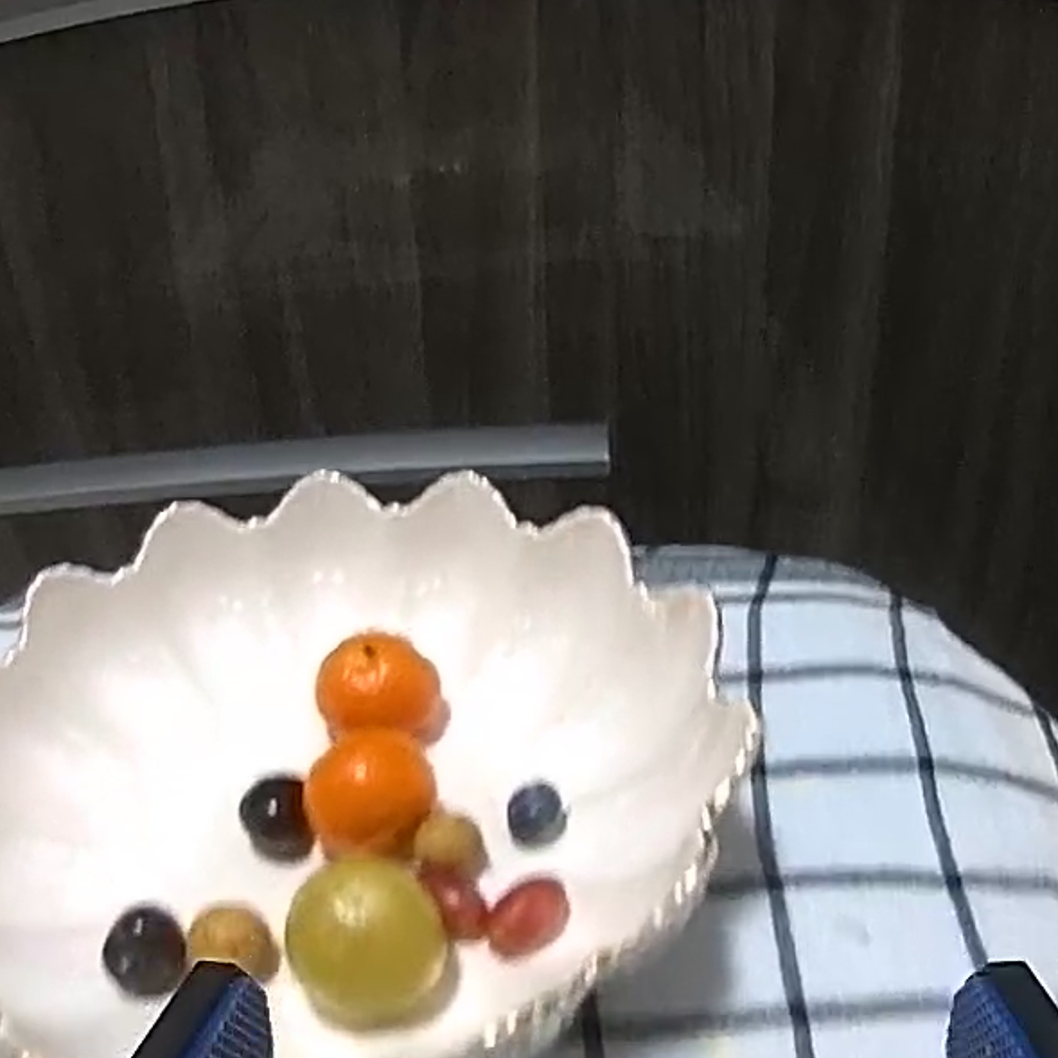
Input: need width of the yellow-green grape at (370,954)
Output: 0.046 metres.
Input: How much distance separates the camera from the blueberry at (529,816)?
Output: 0.363 metres.
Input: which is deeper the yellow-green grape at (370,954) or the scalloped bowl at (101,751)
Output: The scalloped bowl.
